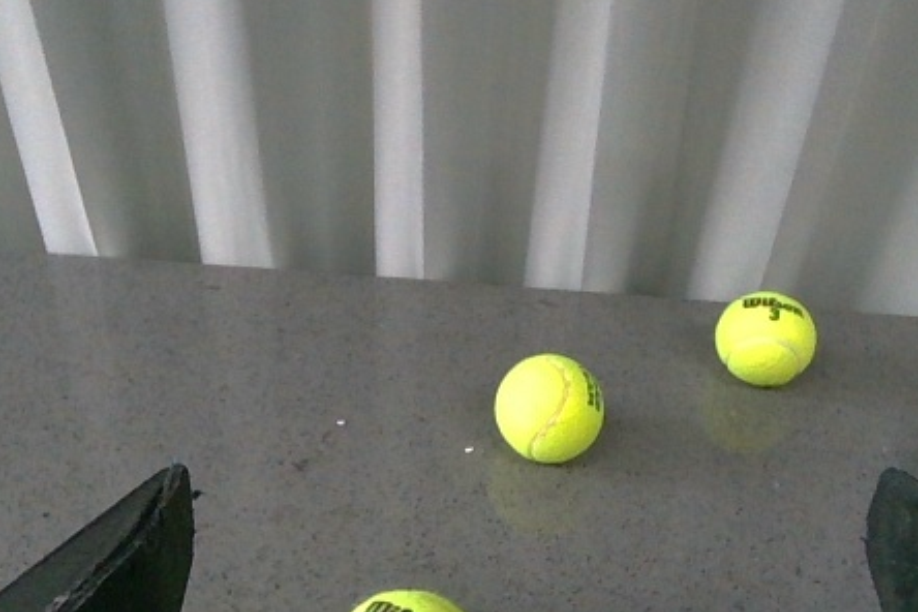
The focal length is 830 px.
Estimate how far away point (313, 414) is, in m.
0.553
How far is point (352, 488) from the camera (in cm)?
49.1
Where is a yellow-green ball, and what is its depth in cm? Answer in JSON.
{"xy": [768, 327], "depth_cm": 58.2}
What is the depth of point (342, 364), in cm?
60.4
